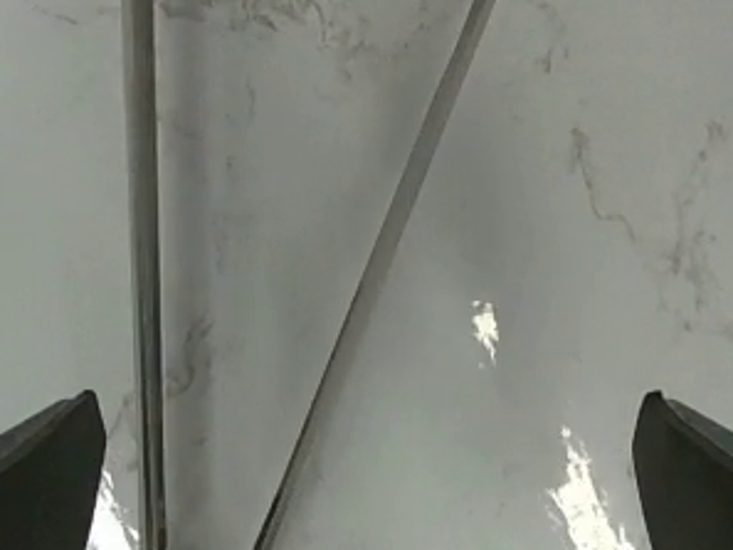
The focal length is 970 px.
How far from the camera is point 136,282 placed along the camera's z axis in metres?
0.225

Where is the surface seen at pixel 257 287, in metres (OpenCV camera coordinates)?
(-0.025, 0.003, 0.225)

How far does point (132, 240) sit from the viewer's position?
0.225 meters

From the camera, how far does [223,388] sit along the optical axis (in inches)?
8.89

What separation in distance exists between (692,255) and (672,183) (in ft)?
0.057

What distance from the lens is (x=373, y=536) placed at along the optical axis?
0.226 m

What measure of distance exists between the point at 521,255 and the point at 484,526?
0.211ft

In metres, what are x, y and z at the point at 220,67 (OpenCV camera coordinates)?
(-0.034, -0.048, 0.224)

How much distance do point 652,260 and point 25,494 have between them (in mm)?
154

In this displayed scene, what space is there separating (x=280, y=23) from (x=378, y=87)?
0.089 feet

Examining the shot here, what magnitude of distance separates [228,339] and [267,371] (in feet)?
0.039

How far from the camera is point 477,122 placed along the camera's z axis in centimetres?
22.3

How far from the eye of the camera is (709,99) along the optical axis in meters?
0.222

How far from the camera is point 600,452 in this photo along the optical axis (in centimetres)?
22.5

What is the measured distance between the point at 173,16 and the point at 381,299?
0.266ft

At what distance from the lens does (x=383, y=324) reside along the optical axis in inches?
8.85

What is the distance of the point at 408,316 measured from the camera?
22.5 centimetres

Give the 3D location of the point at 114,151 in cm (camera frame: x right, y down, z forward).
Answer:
(-5.8, -2.9, 22.5)
